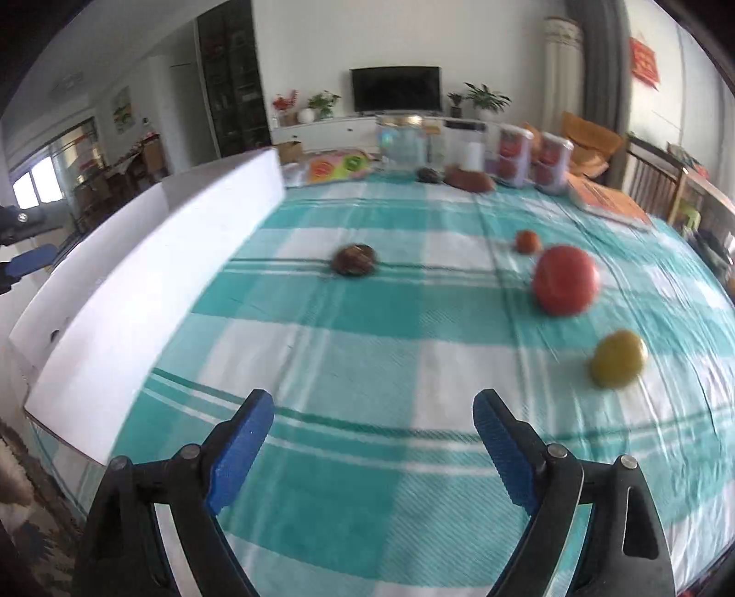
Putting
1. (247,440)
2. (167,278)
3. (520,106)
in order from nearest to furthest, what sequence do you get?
1. (247,440)
2. (167,278)
3. (520,106)

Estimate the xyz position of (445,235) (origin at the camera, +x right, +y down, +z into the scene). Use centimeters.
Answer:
(9.1, -9.9, 33.3)

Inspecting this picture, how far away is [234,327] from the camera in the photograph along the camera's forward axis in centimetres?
24.6

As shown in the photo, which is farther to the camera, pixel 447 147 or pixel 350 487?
pixel 447 147

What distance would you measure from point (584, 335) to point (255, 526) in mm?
302

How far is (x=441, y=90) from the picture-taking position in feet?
6.595

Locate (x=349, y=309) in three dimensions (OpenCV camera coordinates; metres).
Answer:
(-0.020, -0.006, 0.252)

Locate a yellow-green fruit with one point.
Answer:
(618, 359)

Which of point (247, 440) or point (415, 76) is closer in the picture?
point (247, 440)

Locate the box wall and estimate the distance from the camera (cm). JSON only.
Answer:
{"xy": [152, 294], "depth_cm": 20.9}

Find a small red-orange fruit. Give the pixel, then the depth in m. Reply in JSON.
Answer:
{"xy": [527, 241], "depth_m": 0.289}

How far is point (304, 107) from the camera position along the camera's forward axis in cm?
234.1

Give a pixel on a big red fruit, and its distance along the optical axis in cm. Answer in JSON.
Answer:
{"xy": [566, 280], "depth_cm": 19.4}

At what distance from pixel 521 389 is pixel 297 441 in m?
0.161

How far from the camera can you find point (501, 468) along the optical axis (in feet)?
0.259

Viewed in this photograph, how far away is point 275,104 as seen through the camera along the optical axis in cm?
227.2

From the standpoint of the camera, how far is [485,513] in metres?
0.125

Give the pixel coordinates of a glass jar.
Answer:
[400, 145]

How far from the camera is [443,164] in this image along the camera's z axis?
52.2 cm

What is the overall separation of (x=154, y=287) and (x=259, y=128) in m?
3.220

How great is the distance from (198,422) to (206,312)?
0.424 feet

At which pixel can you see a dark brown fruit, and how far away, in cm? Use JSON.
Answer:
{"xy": [354, 260], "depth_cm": 27.5}

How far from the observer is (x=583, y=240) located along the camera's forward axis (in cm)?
32.3
